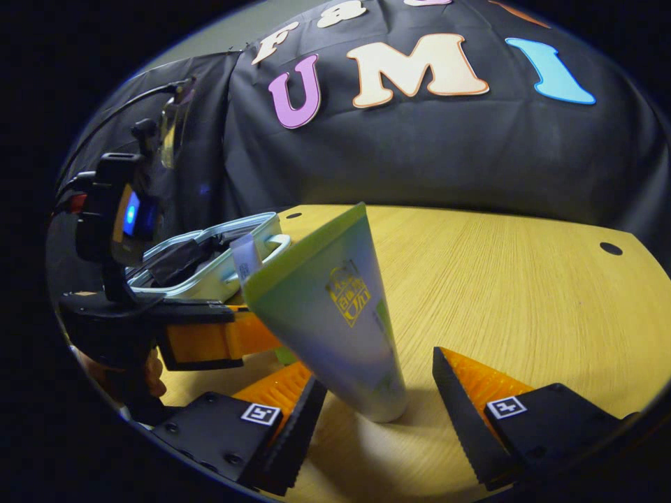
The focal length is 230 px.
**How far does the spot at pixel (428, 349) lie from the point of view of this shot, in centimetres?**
It's roughly 17.5 cm from the lens.

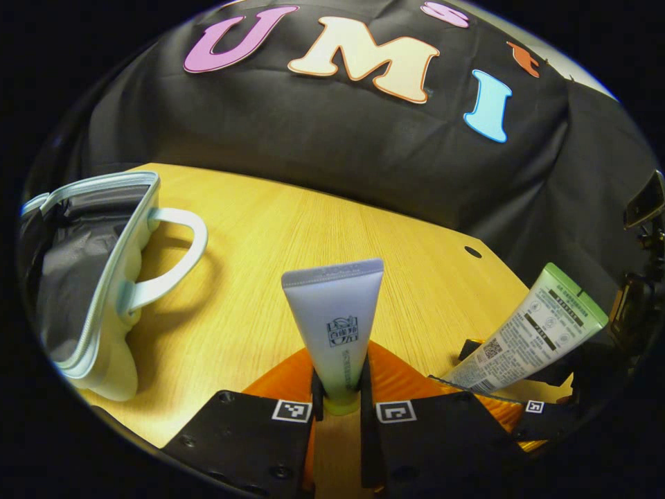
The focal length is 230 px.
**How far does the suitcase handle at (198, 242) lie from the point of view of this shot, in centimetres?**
It's roughly 16.3 cm from the lens.

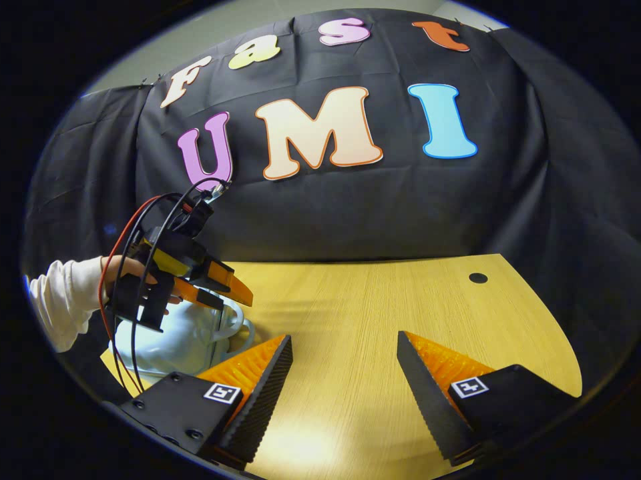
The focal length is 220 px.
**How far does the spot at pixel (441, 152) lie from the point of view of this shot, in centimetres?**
It's roughly 52.2 cm from the lens.

